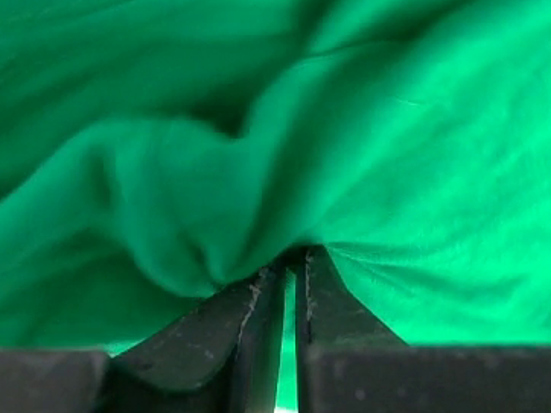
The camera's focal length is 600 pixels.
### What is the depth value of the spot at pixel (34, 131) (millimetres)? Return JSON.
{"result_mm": 111}

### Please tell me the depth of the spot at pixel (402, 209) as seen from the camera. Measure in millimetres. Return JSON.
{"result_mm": 134}

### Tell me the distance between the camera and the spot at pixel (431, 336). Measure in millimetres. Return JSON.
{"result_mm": 169}

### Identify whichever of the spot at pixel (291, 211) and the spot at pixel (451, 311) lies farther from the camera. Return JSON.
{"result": "spot at pixel (451, 311)"}

